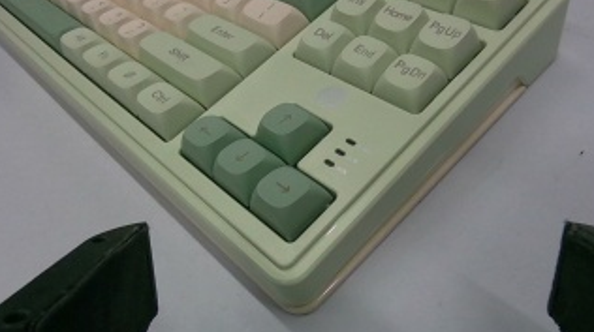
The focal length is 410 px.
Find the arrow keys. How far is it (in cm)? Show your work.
Position in the image: (258, 167)
Endpoints: (225, 188), (262, 148)
Size in the image = sqrt((262 - 225)^2 + (188 - 148)^2) = 54 px
Physical size ≈ 1.6 cm
Depth = focal length * physical size / size in the image = 410 * 1.6 / 54 = 12.1 cm
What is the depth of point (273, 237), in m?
0.114
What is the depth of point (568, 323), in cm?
7.8
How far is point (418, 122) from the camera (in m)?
0.125
